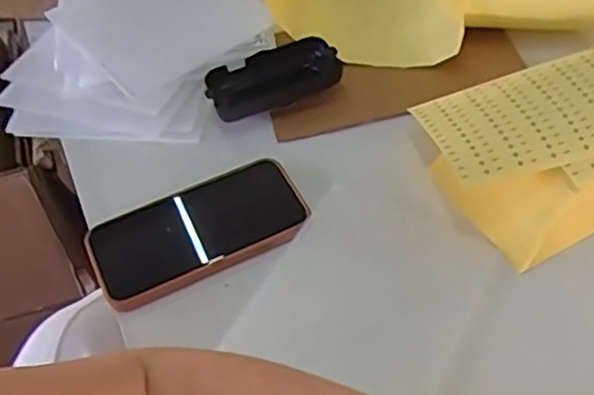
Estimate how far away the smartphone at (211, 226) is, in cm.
48.8
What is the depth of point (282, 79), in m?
0.56
